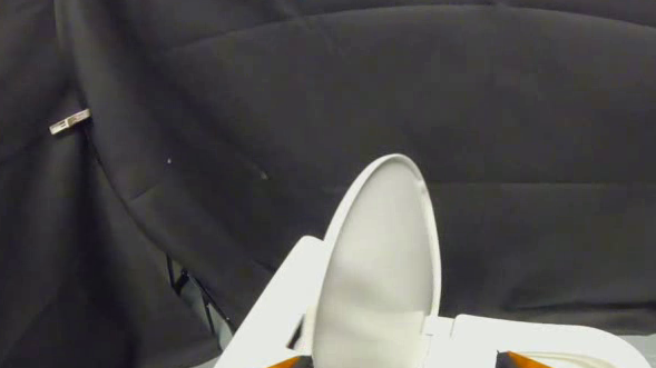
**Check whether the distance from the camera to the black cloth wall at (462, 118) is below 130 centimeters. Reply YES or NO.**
YES

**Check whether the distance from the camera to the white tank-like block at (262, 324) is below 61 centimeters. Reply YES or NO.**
YES

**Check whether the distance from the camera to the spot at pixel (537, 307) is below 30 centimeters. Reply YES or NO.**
NO

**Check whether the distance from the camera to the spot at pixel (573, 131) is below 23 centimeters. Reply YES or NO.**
NO

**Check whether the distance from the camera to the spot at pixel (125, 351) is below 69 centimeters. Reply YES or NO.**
NO

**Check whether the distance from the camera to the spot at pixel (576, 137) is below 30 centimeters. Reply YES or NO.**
NO

